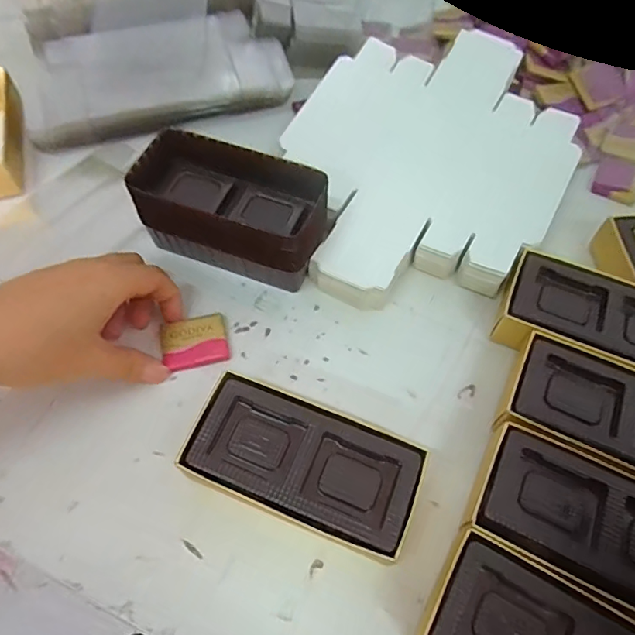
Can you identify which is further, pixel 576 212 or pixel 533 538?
pixel 576 212

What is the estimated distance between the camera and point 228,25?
421mm

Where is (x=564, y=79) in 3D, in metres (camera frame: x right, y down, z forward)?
(0.204, -0.197, 0.418)

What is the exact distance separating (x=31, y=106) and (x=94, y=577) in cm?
33.4

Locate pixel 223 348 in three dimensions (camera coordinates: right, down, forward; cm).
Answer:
(-5.8, 1.9, 31.2)

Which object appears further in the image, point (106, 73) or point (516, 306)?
point (106, 73)

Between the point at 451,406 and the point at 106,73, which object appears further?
the point at 106,73

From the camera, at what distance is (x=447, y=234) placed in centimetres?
32.9

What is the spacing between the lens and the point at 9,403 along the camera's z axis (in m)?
0.30

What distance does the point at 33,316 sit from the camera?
9.23 inches

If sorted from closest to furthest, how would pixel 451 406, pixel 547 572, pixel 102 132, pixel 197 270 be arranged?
pixel 547 572, pixel 451 406, pixel 197 270, pixel 102 132

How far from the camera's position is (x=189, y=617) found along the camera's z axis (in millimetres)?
242

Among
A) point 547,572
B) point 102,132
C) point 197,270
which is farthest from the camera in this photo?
point 102,132

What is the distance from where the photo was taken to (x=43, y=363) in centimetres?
24.5

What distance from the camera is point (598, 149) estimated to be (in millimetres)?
402

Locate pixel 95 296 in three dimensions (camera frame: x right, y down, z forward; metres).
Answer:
(-0.113, -0.010, 0.257)

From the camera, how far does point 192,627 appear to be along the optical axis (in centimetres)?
24.0

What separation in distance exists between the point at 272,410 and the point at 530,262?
18.2 cm

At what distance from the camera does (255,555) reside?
25.6 centimetres

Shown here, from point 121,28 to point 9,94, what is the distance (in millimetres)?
103

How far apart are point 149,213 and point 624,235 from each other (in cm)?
30.1

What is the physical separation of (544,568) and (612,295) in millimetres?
165

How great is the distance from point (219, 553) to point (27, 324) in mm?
145
